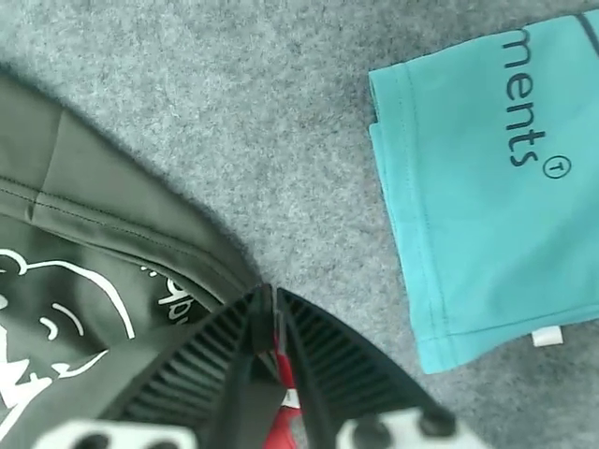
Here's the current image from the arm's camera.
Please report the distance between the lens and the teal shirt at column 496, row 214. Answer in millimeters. 211mm.
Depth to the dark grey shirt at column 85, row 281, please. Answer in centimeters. 21.1cm.
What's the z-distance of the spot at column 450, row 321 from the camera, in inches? 8.8in.
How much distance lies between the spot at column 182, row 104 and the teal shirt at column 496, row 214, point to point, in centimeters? 17.1cm.
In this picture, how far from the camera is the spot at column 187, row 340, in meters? 0.102m.
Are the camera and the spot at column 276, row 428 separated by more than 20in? Nope.
